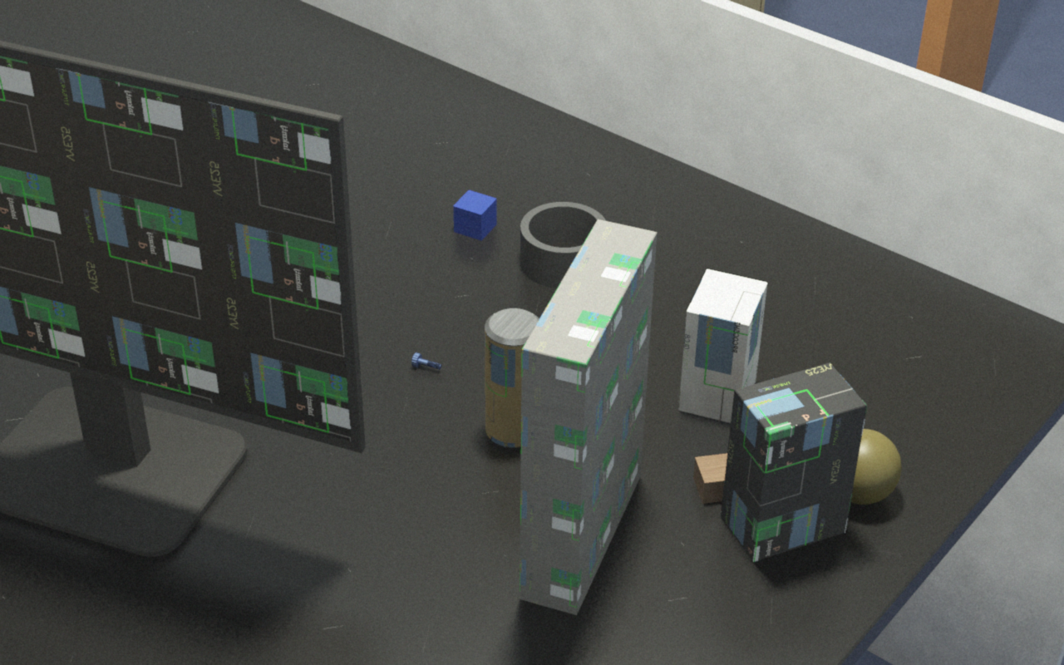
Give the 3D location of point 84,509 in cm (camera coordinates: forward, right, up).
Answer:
(158.4, -40.5, -16.1)

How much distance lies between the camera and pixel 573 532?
144.3cm

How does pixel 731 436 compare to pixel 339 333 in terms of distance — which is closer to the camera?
pixel 339 333

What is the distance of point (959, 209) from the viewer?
199.9 centimetres

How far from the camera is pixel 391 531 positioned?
158.0 centimetres

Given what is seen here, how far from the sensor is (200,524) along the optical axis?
1.584 meters

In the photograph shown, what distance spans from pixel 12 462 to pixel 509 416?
0.465m

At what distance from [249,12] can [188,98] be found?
1042mm

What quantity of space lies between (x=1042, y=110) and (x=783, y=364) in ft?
6.791

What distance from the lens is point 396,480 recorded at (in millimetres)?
1631

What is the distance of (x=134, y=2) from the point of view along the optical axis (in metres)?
2.340

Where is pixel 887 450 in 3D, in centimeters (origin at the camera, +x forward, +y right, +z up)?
(157.8, 32.0, -10.6)

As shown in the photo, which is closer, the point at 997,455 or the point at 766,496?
the point at 766,496

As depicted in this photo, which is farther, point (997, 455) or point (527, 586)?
point (997, 455)

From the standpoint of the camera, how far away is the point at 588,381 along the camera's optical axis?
134.7 centimetres

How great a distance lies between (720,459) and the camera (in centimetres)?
162.0

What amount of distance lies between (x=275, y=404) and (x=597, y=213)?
1.730 ft

